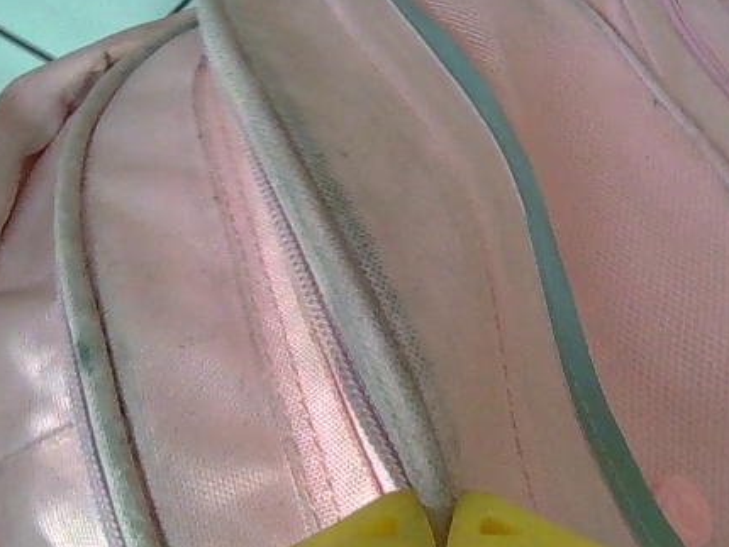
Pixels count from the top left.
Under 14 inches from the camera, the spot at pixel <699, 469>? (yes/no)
Yes.
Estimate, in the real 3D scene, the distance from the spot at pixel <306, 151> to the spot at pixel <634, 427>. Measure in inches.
4.5 inches.
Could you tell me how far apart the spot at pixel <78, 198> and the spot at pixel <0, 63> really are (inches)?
9.6 inches.
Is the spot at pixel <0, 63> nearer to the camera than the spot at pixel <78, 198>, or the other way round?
The spot at pixel <78, 198>.
